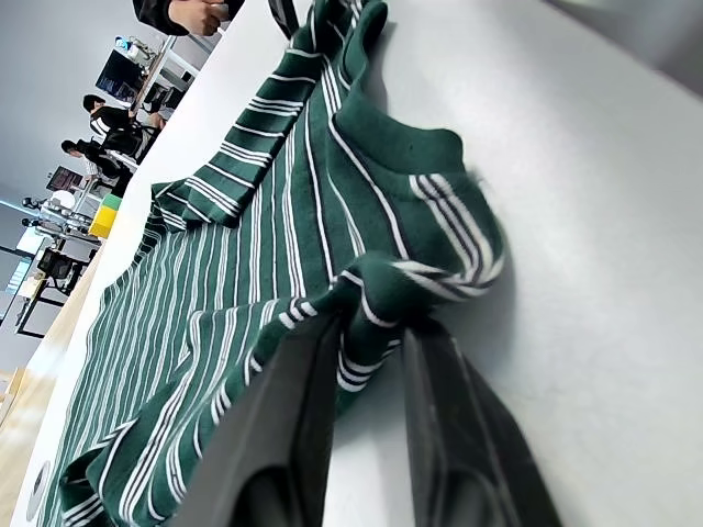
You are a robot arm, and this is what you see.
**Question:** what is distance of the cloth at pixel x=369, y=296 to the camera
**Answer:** 8.4 cm

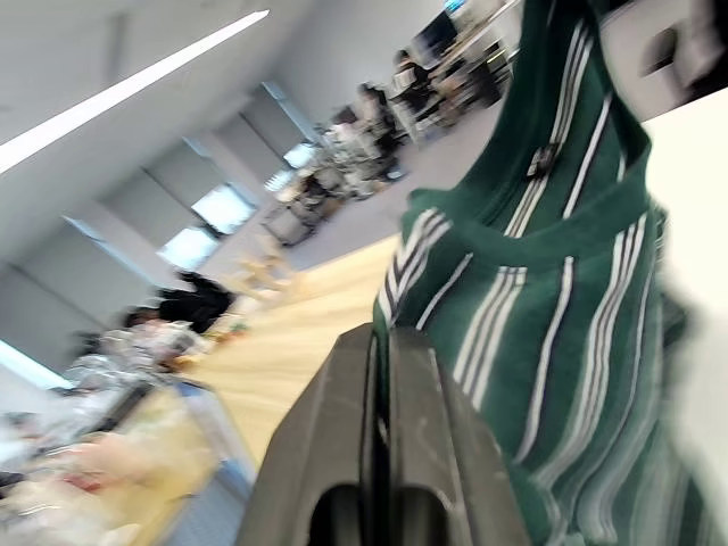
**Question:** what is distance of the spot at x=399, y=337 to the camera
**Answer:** 8.0 cm

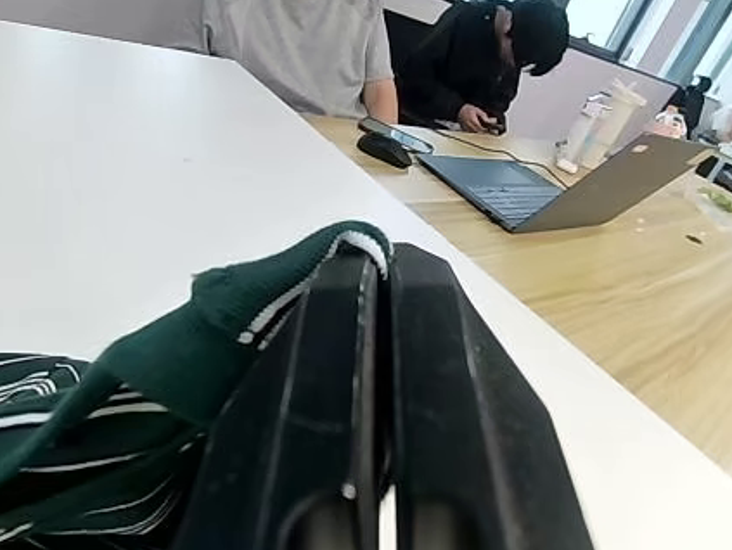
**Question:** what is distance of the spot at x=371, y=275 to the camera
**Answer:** 8.1 cm

